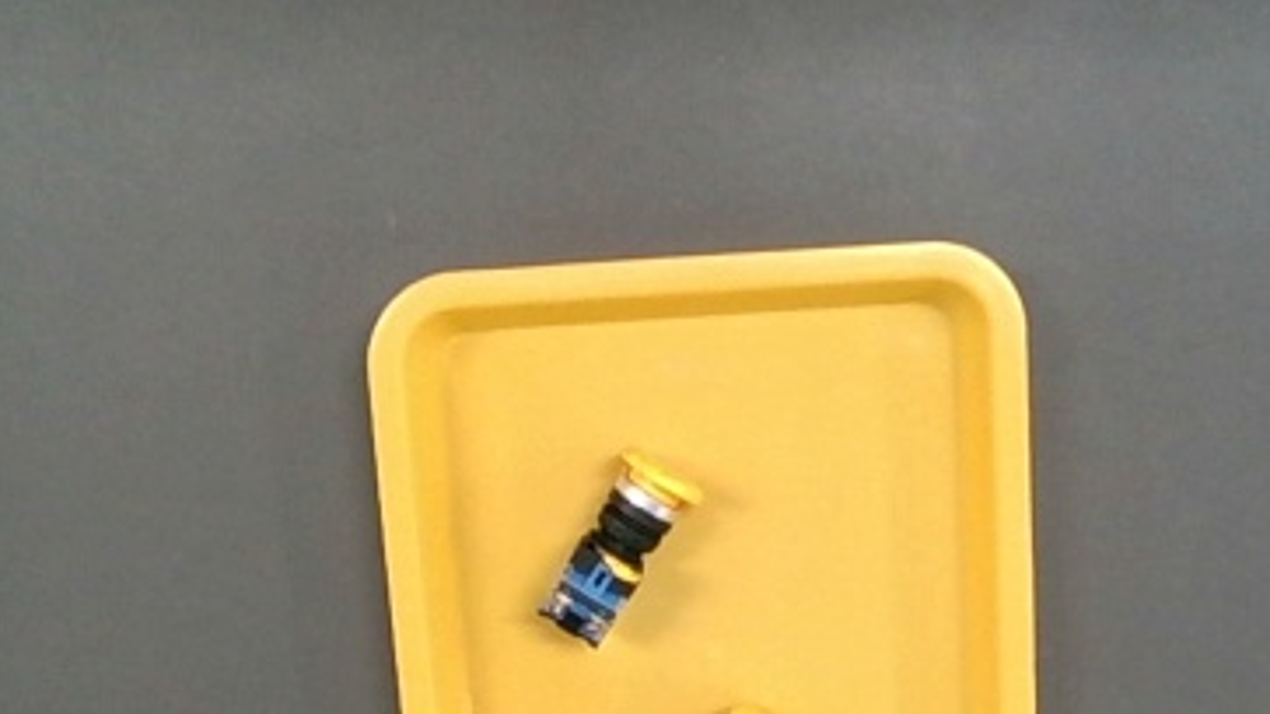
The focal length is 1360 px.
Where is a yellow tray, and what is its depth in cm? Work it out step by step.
Location: (844, 586)
Endpoints: (400, 664), (1029, 627)
Size in pixels = √((1029 - 400)² + (664 - 627)²) = 630 px
Physical size ≈ 26.5 cm
Distance = focal length · physical size / size in pixels = 1360 · 26.5 / 630 = 57.2 cm
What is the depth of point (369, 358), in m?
0.573
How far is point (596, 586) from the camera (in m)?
0.546
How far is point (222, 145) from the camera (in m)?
0.560
